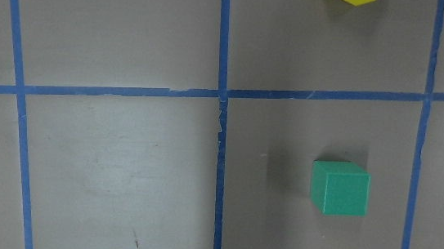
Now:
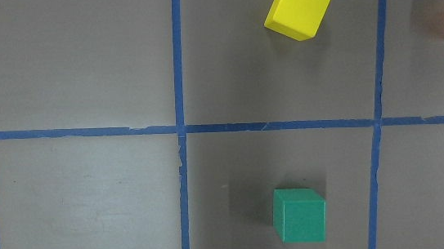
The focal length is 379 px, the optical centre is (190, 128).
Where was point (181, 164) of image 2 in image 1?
[220, 130]
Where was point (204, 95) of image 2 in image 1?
[250, 58]
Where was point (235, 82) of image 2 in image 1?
[283, 46]
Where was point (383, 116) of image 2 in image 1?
[435, 91]
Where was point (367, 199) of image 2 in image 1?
[409, 176]
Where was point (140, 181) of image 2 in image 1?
[177, 145]
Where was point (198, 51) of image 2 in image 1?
[247, 11]
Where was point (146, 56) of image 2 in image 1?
[192, 14]
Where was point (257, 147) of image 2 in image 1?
[300, 116]
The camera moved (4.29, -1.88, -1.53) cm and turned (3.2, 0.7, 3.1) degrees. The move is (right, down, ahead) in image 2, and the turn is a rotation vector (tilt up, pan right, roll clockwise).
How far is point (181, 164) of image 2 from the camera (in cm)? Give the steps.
Same point in image 1: (220, 130)
Lens distortion: small
With the camera's turn undone = (220, 130) rotated by (-3.2, -0.7, -3.1) degrees = (216, 150)
Disparity in x = 216 - 181 = 35 px
Pixels from centre = 216 - 190 = 26 px
Depth = (focal length * move right - pixels from centre * move ahead) / disparity = (379 * 4.29 - 26 * (-1.53)) / 35 = (1625.91 - (-39.78)) / 35 = 1665.69 / 35 = 47.6 cm
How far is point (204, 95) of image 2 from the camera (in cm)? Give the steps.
Same point in image 1: (250, 58)
Lens distortion: small
With the camera's turn undone = (250, 58) rotated by (-3.2, -0.7, -3.1) degrees = (241, 77)
Disparity in x = 241 - 204 = 37 px
Pixels from centre = 241 - 190 = 51 px
Depth = (focal length * move right - pixels from centre * move ahead) / disparity = (379 * 4.29 - 51 * (-1.53)) / 37 = (1625.91 - (-78.03)) / 37 = 1703.94 / 37 = 46.1 cm
